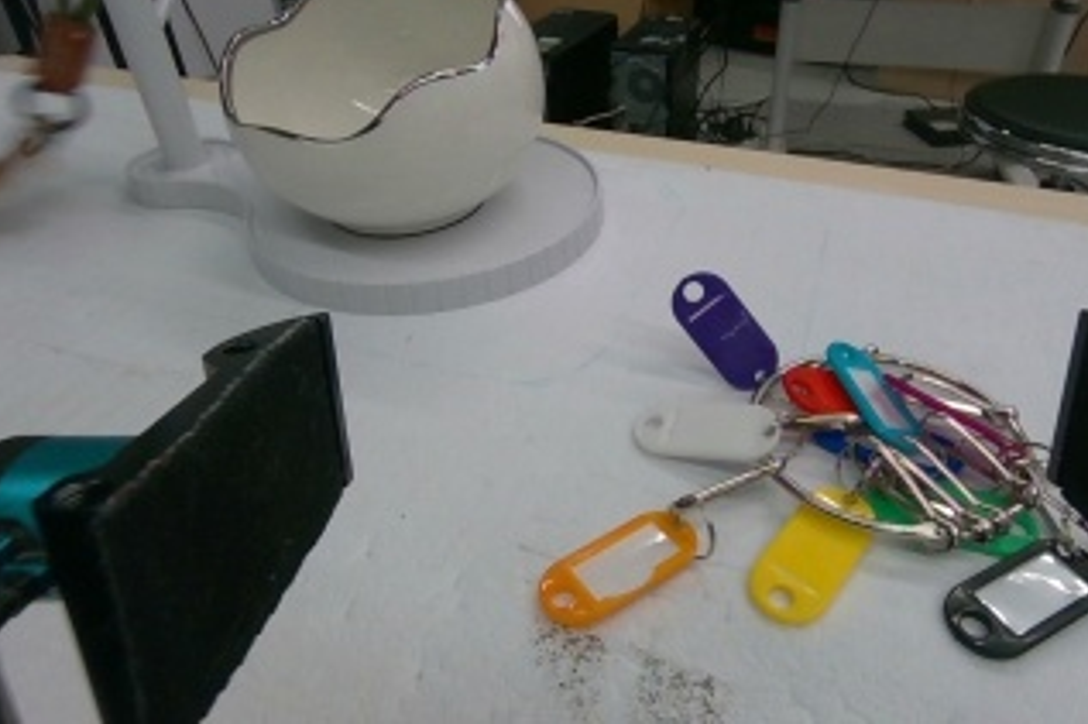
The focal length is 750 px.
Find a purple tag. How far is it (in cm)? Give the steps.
Pixel: (712, 313)
Edge pixels: (700, 349), (745, 312)
Size in the image = √((745 − 700)² + (349 − 312)²) = 58 px
Real size ≈ 2.0 cm
Depth = focal length × real size / size in the image = 750 × 2.0 / 58 = 25.9 cm
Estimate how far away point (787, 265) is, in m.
0.335
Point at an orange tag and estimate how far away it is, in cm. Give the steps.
Pixel: (616, 571)
Edge pixels: (544, 610), (690, 527)
Size in the image = √((690 − 544)² + (610 − 527)²) = 168 px
Real size ≈ 4.7 cm
Depth = focal length × real size / size in the image = 750 × 4.7 / 168 = 21.0 cm
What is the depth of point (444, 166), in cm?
29.1
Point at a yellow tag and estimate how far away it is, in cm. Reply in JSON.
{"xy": [808, 561], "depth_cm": 20.4}
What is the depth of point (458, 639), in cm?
18.8
